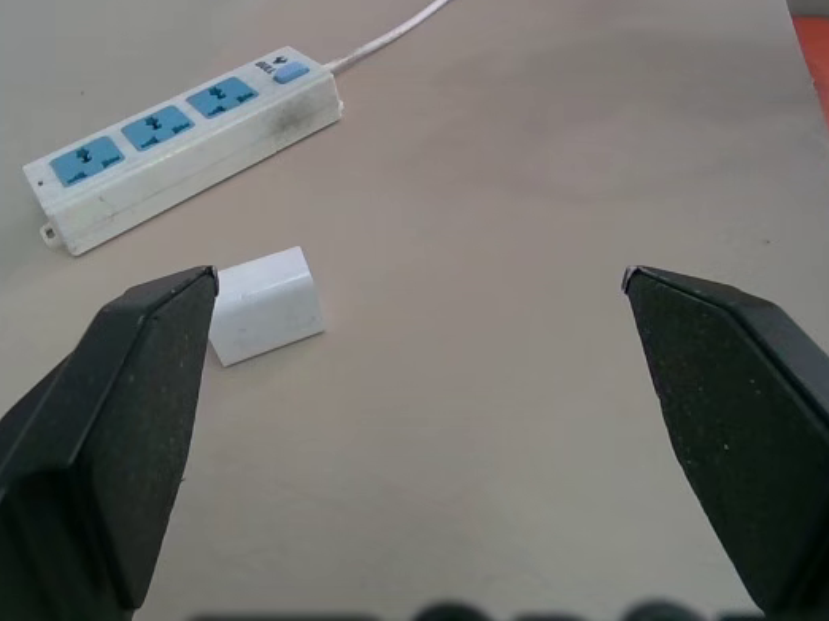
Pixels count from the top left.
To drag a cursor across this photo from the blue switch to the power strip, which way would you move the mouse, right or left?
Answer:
left
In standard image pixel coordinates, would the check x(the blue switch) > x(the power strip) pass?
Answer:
yes
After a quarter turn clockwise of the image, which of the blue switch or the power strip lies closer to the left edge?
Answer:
the power strip
